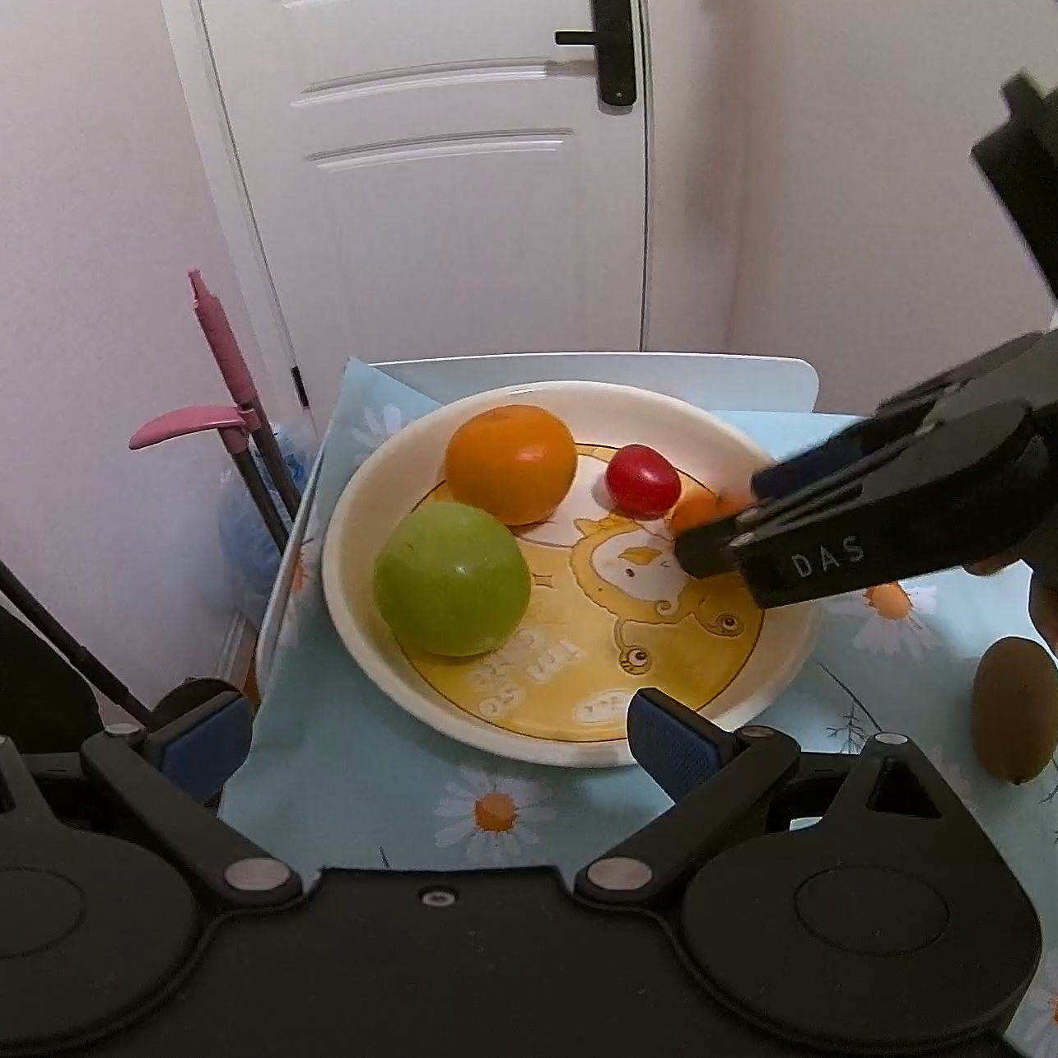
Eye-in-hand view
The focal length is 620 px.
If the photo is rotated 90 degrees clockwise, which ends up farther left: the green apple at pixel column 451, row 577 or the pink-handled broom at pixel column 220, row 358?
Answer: the green apple
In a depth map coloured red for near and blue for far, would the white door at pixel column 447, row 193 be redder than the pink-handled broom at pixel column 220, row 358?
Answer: no
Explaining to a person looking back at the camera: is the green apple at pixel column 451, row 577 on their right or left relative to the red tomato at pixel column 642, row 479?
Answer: right
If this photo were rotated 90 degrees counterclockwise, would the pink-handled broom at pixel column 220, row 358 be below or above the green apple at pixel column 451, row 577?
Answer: below
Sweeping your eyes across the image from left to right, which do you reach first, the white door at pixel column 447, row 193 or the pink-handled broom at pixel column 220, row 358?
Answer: the pink-handled broom
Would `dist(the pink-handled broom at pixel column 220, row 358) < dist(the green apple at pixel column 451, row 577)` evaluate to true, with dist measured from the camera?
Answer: no
